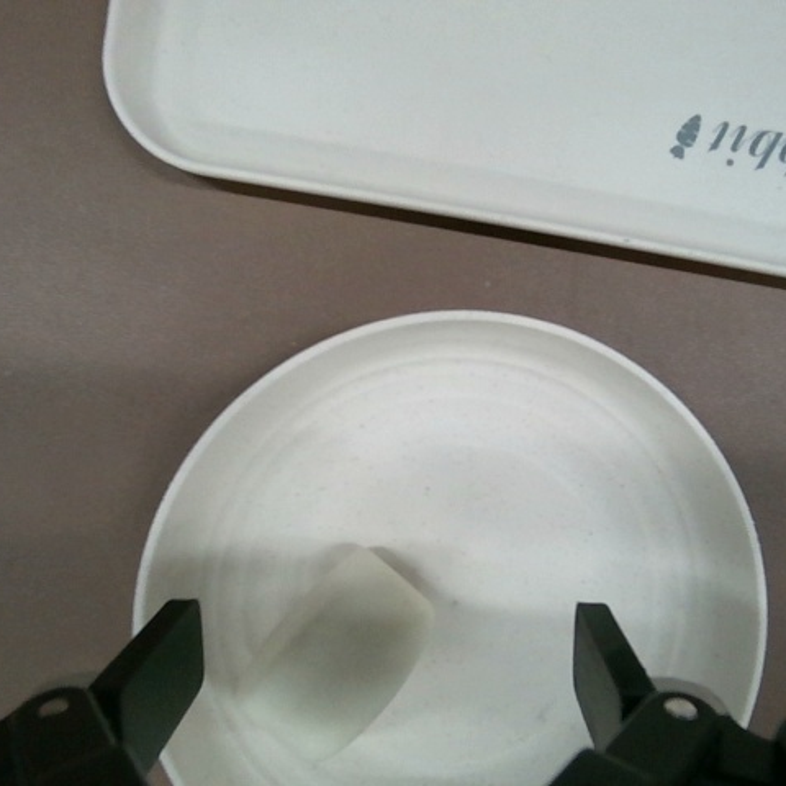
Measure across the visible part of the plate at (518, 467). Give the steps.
True span ≈ 18.6 cm
Edges: (146, 548), (757, 548)
Apparent span = 757 − 146 = 611 px
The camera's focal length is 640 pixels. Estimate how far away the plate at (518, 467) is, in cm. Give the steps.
Distance from the camera = focal length × true span ÷ apparent span = 640 × 18.6 ÷ 611 = 19.5 cm
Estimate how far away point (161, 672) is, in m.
0.13
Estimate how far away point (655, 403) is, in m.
0.20
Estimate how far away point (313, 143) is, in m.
0.20
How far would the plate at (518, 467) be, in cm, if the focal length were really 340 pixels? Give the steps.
Distance from the camera = focal length × true span ÷ apparent span = 340 × 18.6 ÷ 611 = 10.4 cm
